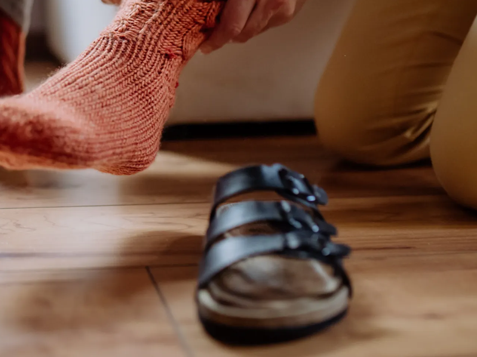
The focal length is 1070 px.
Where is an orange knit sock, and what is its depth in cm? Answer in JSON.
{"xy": [114, 67], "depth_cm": 90.3}
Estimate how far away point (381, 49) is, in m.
1.213
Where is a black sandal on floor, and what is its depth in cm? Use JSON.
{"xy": [270, 262], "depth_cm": 83.4}
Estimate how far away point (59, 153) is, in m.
0.806
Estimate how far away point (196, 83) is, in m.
1.348
